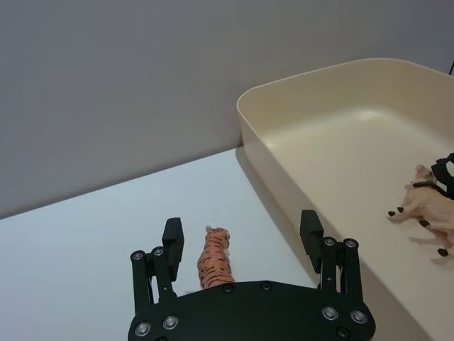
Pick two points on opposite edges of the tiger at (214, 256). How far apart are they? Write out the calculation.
Physical span ≈ 2.3 cm
Opposite edges: (198, 258), (229, 255)
Span in the image = sqrt((229 - 198)^2 + (258 - 255)^2) = 31 px
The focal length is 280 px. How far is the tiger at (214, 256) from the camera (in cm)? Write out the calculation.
Depth = focal length * physical span / span in the image = 280 * 2.3 / 31 = 20.8 cm
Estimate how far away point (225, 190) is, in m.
0.334
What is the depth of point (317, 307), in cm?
11.1
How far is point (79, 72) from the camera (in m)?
0.274
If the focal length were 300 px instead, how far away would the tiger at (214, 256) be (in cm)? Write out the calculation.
Depth = focal length * physical span / span in the image = 300 * 2.3 / 31 = 22.3 cm
